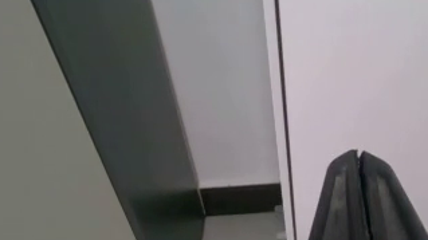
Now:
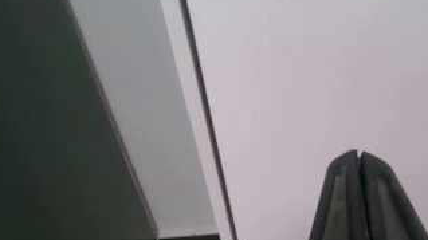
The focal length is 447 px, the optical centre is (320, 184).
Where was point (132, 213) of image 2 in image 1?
[182, 160]
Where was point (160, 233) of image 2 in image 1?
[200, 184]
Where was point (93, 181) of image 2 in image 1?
[159, 124]
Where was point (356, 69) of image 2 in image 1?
[385, 8]
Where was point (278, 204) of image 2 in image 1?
[322, 119]
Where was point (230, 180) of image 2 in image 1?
[289, 97]
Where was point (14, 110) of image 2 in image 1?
[116, 53]
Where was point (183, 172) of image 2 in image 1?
[224, 127]
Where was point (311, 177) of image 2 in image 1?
[349, 97]
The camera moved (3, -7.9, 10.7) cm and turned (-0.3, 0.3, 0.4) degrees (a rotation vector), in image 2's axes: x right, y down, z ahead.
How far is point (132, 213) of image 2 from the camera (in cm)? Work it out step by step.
Match in image 1: (182, 160)
Lens distortion: small
Corrected for the turn = (182, 160) rotated by (0.3, -0.3, -0.4) degrees = (179, 159)
Shift in y = 159 − 213 = -54 px
Pixels from centre = 159 − 184 = -25 px
Depth = (focal length × move down − pixels from centre × move ahead) ÷ shift = (447 × (-7.9) − (-25) × 10.7) ÷ (-54) = (-3531.3 − (-267.5)) ÷ (-54) = -3263.8 ÷ (-54) = 60.4 cm
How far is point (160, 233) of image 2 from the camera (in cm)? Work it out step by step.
Match in image 1: (200, 184)
Lens distortion: small
Corrected for the turn = (200, 184) rotated by (0.3, -0.3, -0.4) degrees = (197, 183)
Shift in y = 183 − 233 = -50 px
Pixels from centre = 183 − 184 = -1 px
Depth = (focal length × move down − pixels from centre × move ahead) ÷ shift = (447 × (-7.9) − (-1) × 10.7) ÷ (-50) = (-3531.3 − (-10.7)) ÷ (-50) = -3520.6 ÷ (-50) = 70.4 cm
